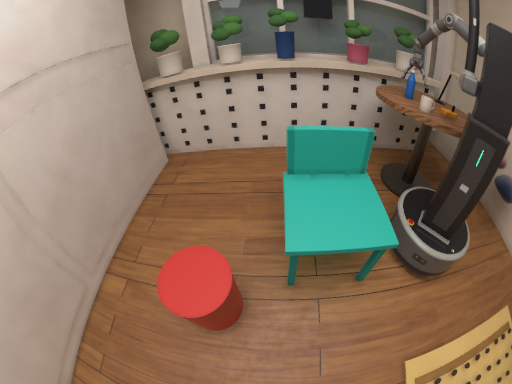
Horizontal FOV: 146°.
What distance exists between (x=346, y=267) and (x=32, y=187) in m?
1.825

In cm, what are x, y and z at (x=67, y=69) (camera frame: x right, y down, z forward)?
(-118.2, -76.8, 68.5)

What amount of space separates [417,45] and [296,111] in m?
1.258

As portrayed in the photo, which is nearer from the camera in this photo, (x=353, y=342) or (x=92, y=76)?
(x=353, y=342)

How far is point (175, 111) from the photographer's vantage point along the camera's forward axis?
1.870 meters

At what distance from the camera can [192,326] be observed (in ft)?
2.834

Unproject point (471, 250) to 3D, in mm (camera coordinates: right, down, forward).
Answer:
(1678, 456, 861)

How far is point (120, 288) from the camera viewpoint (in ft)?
3.346

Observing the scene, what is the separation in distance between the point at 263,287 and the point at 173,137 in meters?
1.843

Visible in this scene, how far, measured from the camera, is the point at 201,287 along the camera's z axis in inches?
27.25

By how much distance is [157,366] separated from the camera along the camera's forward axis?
0.675m

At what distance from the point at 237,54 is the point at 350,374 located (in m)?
2.393

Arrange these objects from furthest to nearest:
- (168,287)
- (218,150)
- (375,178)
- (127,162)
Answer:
(218,150)
(375,178)
(127,162)
(168,287)

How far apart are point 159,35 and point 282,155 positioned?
175.7cm

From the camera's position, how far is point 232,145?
2.121 meters

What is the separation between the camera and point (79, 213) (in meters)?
0.932

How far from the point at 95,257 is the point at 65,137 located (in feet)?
2.687

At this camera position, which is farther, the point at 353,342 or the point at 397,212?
the point at 397,212

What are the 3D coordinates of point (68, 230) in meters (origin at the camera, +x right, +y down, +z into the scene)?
(-1.140, 0.234, 0.828)

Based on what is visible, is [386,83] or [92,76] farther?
[386,83]

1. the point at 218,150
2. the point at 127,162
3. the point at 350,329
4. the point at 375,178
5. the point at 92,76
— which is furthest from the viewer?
the point at 218,150

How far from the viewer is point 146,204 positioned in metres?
1.613

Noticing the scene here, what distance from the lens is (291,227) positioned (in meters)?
0.794
